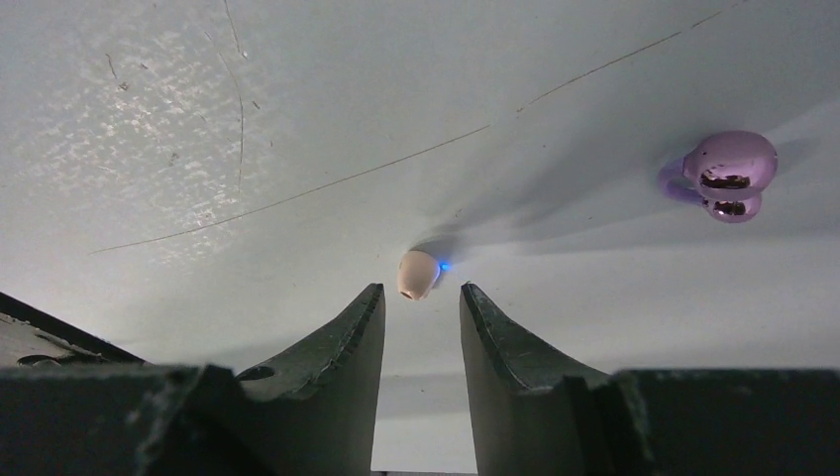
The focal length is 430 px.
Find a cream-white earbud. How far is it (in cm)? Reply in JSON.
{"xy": [418, 273], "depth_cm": 15.8}
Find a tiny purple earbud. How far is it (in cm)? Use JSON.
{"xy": [727, 169], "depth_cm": 10.4}
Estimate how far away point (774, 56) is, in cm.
9.3
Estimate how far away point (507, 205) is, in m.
0.139
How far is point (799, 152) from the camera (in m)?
0.111
